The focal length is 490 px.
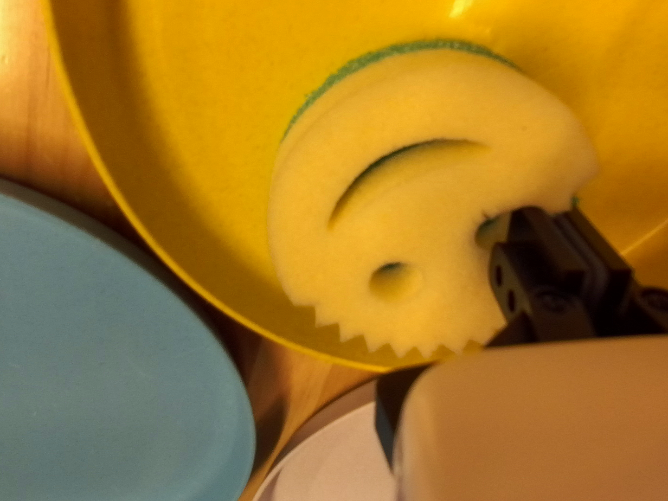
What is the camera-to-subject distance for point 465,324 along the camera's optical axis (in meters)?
0.169

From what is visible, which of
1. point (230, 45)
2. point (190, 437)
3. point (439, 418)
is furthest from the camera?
point (190, 437)

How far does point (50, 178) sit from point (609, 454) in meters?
0.182

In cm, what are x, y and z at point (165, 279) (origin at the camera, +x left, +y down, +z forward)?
(5.9, 1.0, 17.5)

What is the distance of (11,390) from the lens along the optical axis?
225 mm

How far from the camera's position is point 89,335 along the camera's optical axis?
0.210 metres

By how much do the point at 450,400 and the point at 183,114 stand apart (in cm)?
13.1

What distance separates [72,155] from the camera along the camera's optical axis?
170 millimetres

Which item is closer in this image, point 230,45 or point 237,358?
point 230,45

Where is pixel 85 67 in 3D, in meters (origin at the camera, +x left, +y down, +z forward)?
(0.069, -0.051, 0.138)

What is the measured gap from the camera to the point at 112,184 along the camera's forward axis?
0.150 metres

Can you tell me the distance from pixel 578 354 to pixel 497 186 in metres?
0.075

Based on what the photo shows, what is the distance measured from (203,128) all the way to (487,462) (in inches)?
5.42

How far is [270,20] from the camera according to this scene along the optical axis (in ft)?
0.488

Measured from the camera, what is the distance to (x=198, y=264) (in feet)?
0.572

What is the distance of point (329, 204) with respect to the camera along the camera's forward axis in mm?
145

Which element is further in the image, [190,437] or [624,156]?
[190,437]

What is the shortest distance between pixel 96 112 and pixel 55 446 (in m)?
0.185

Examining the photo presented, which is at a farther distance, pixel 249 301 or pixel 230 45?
pixel 249 301

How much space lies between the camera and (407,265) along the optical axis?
166 millimetres

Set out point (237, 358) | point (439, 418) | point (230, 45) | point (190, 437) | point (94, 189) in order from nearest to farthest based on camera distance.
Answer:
point (439, 418) → point (230, 45) → point (94, 189) → point (237, 358) → point (190, 437)

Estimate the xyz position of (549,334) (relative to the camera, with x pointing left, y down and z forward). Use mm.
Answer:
(-44, 17, 101)

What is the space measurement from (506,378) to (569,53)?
0.130m
